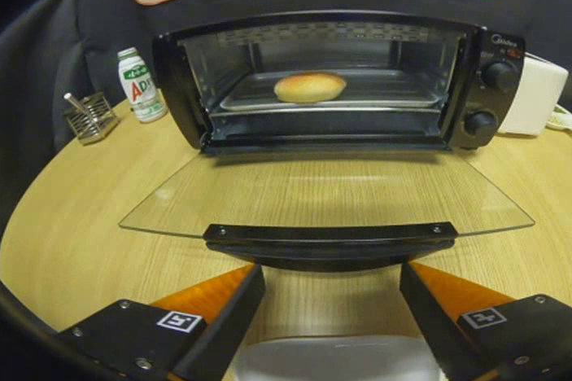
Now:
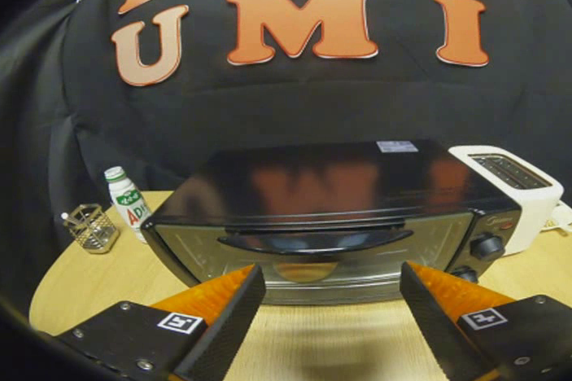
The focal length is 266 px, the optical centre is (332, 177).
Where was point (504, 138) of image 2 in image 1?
hidden
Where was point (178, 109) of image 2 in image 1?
[192, 20]
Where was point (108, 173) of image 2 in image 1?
[123, 62]
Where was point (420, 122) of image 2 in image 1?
hidden
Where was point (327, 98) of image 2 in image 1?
[339, 5]
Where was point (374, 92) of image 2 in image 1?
[385, 2]
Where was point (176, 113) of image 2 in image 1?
[189, 24]
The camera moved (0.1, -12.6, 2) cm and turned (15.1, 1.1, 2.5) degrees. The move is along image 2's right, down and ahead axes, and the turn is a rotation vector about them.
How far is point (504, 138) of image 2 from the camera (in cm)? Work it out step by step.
Same point in image 1: hidden, so can't triangulate
Depth ≈ 70.8 cm
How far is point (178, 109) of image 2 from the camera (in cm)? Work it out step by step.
Same point in image 1: (192, 20)
Lens distortion: too large to triangulate
Depth ≈ 67.2 cm
